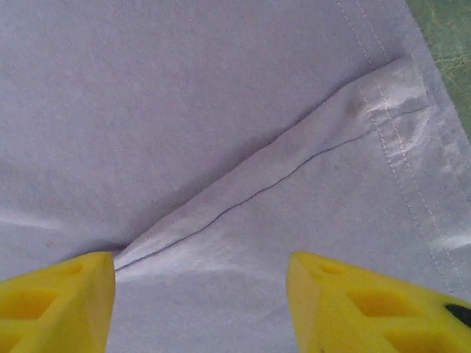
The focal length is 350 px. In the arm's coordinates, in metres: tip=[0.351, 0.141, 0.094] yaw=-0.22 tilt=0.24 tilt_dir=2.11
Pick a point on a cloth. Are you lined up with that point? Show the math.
Cloth: at (212, 102)
Where the gripper would land: (227, 167)
Error right in the image ~ -0.007 m
Error up in the image ~ 0.032 m
Image right, in the arm's axes = (cos(yaw), sin(yaw)) = (cos(-0.22), sin(-0.22)) = (0.976, -0.218)
Image up, in the arm's axes = (-sin(yaw), cos(yaw)) = (0.218, 0.976)
Move = error right * image right + error up * image up = -0.007 * (0.976, -0.218) + 0.032 * (0.218, 0.976) = (0.000, 0.033) m
Goal = tip + move = (0.351, 0.141) + (0.000, 0.033) = (0.351, 0.174) m
Distance to move = sqrt(0.000**2 + 0.033**2) = 0.033 m
Lined up (within 0.02 m)? 0.033 >= 0.02, so no
